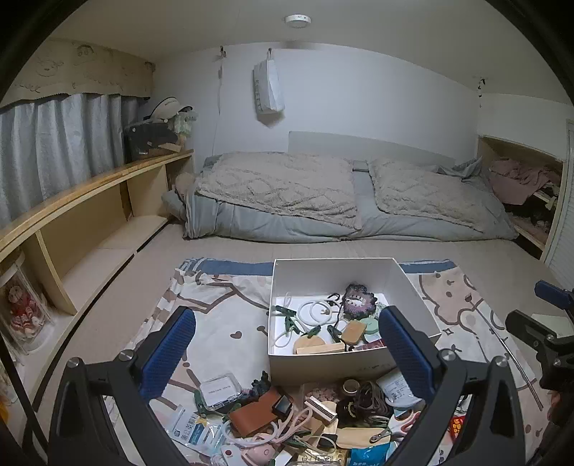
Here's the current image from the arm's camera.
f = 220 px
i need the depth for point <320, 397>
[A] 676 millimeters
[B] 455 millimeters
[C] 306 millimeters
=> [C]
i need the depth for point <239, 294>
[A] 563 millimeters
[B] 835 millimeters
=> [A]
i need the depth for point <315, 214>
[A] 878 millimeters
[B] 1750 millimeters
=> [A]
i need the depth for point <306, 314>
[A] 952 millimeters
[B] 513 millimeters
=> [B]
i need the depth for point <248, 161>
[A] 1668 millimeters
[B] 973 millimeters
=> [B]
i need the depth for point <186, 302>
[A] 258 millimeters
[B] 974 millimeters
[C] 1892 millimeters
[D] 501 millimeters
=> [D]
